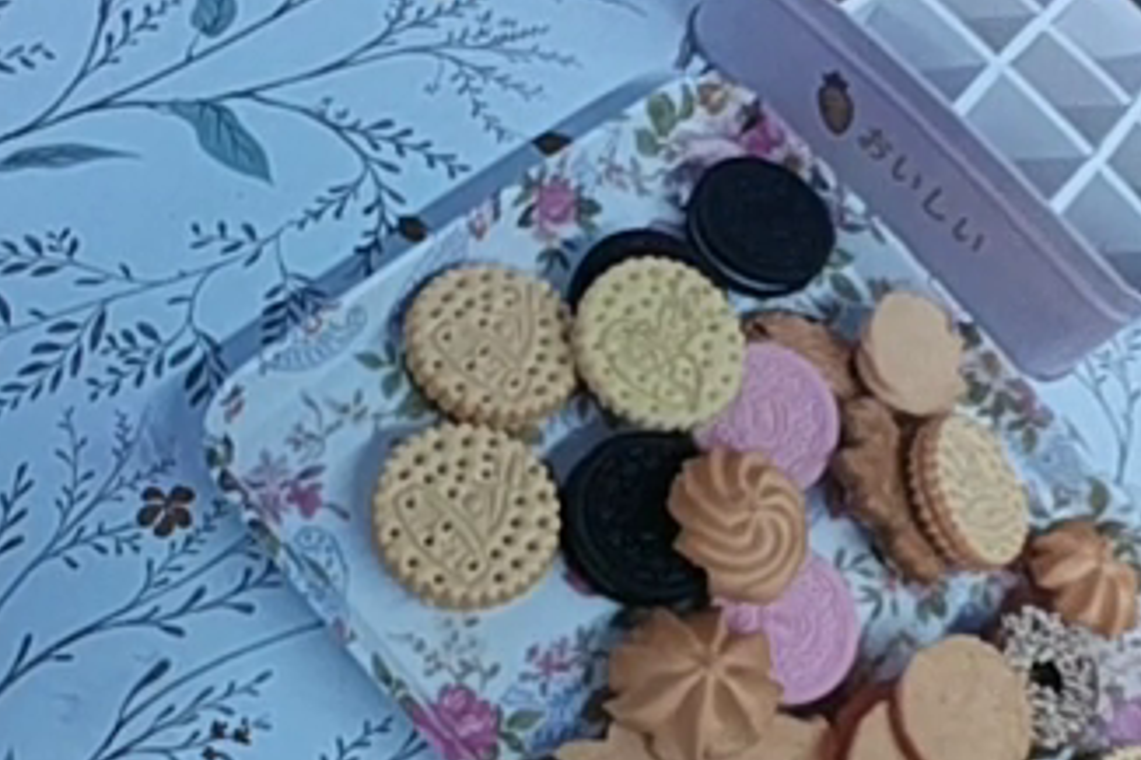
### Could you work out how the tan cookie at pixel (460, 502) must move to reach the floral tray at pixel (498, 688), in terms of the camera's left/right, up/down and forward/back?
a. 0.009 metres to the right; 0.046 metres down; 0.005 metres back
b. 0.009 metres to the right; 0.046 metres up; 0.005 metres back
a

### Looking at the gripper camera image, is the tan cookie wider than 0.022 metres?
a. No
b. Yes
b

